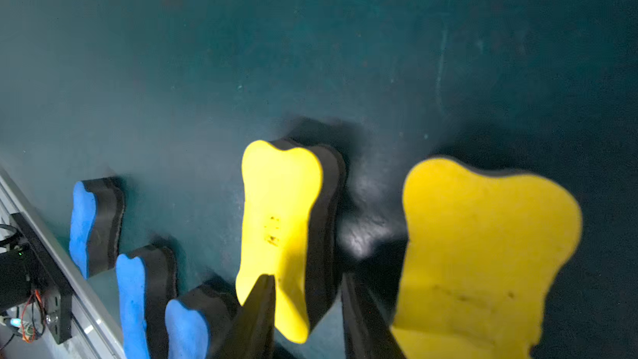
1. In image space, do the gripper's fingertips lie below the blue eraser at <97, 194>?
yes
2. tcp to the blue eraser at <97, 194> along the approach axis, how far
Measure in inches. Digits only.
3.7
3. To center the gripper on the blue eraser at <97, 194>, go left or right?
left
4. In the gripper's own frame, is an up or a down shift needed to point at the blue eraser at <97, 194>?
down
